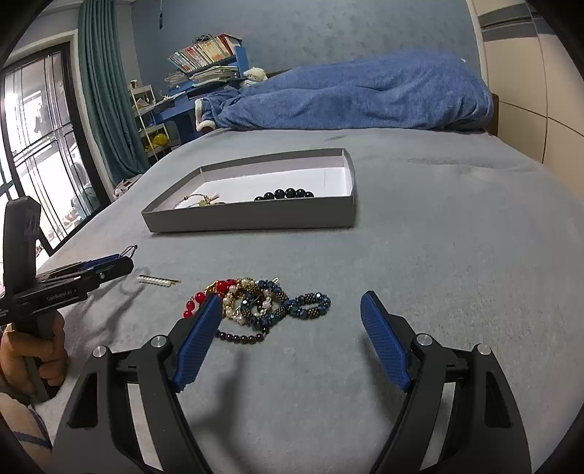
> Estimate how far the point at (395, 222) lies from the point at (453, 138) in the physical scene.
approx. 583 mm
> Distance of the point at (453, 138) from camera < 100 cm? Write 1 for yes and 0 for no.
1
